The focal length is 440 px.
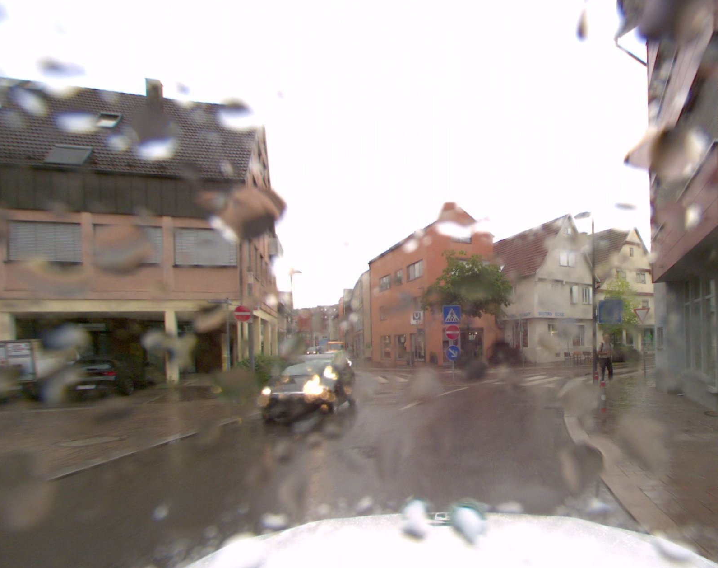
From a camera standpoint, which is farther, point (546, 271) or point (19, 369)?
point (546, 271)

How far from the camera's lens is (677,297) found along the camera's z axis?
11.5 m

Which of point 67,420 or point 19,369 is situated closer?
point 67,420

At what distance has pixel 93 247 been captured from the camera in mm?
19611

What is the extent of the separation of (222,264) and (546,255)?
22802 mm

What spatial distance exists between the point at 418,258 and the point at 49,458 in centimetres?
2966

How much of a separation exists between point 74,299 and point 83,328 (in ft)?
18.8

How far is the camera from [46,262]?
64.0 feet

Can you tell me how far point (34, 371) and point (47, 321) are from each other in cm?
729

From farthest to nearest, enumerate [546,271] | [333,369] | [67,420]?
[546,271] > [67,420] > [333,369]

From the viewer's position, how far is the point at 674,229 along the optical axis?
8.97 metres

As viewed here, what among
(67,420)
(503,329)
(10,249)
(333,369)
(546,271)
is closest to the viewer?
(333,369)

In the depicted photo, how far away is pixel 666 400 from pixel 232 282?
54.1ft

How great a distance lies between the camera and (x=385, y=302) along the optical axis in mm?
42733

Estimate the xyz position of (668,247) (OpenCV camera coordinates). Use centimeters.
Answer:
(754, -92, 963)

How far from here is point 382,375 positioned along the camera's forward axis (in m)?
24.2

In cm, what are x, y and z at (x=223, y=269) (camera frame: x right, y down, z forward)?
(-520, -41, 1936)

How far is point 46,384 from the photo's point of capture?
55.2 feet

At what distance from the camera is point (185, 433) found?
30.1 ft

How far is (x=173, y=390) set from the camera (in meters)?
18.2

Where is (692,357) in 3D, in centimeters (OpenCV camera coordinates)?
(895, 186, 1015)

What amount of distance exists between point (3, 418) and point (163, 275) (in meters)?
6.81

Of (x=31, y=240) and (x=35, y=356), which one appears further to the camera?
(x=31, y=240)
